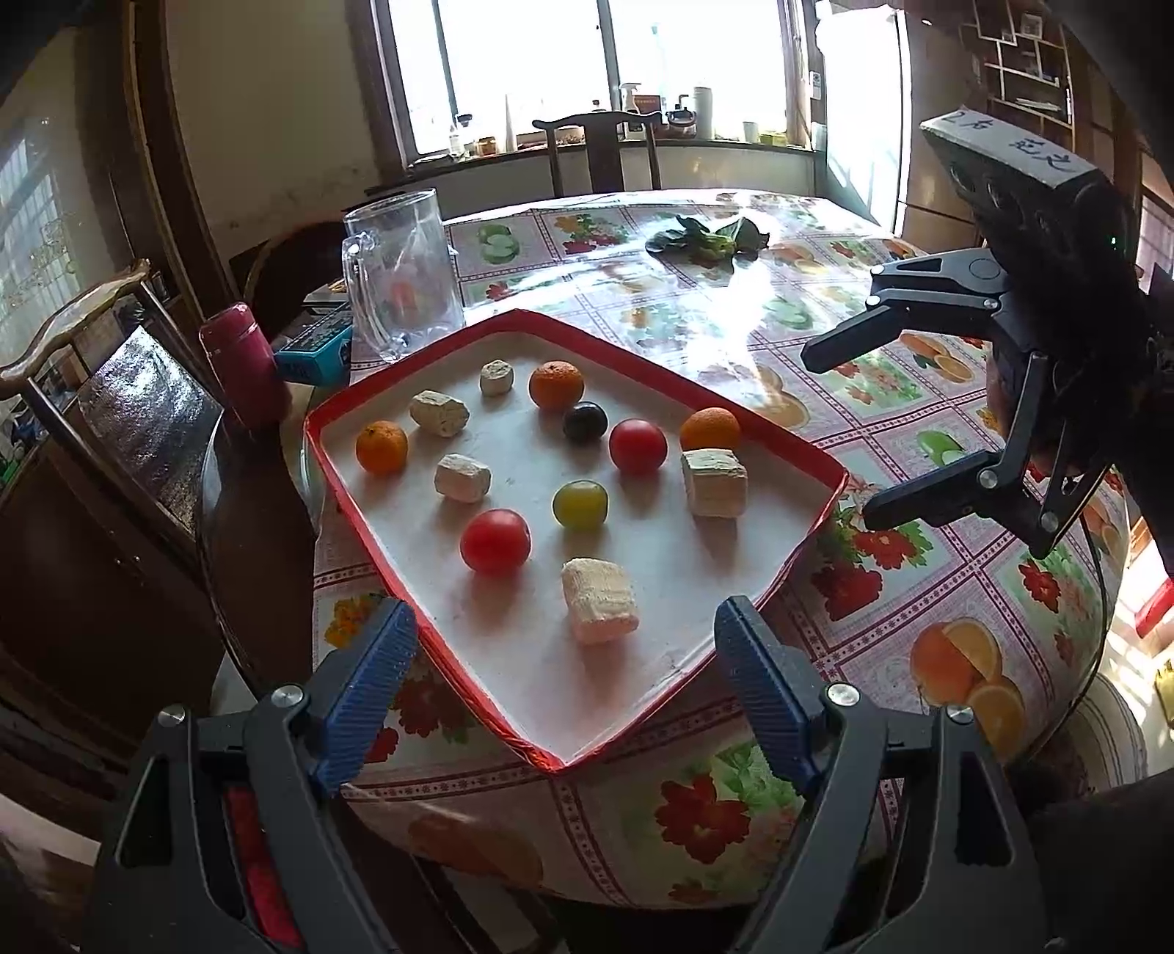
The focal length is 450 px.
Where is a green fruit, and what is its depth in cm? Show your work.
Pixel: (580, 501)
Opposite edges: (552, 505), (607, 505)
Size in the image = 607 - 552 = 55 px
Actual size ≈ 2.7 cm
Distance = focal length · actual size / size in the image = 450 · 2.7 / 55 = 22.1 cm
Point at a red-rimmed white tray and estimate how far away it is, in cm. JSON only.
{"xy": [556, 697], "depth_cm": 17.4}
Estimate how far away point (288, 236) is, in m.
1.35
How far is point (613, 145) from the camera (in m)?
1.29
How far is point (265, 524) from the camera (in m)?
0.31
